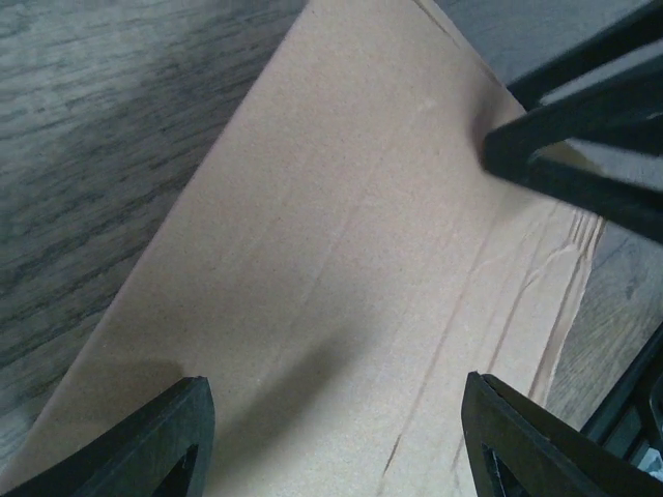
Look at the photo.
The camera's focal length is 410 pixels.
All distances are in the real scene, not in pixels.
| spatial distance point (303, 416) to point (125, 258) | 78 millimeters |
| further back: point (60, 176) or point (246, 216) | point (60, 176) |
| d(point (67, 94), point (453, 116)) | 124 millimeters |
